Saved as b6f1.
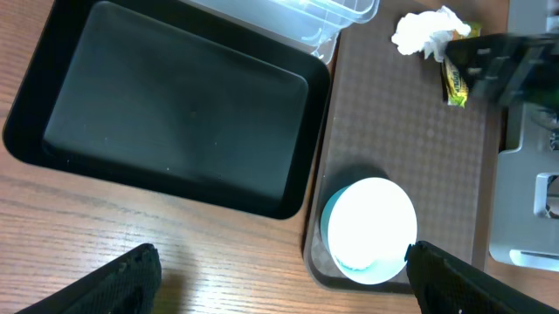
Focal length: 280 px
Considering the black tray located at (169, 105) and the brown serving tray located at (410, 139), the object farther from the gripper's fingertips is the brown serving tray.
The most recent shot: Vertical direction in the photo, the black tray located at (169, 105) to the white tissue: up.
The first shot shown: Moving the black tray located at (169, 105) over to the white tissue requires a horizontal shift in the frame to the right.
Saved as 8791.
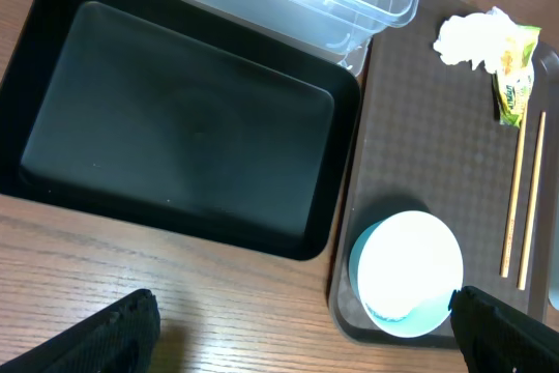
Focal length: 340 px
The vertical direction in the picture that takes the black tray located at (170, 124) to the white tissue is up.
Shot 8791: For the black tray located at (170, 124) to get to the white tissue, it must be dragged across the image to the right.
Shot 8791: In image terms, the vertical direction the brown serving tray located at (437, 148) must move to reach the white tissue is up.
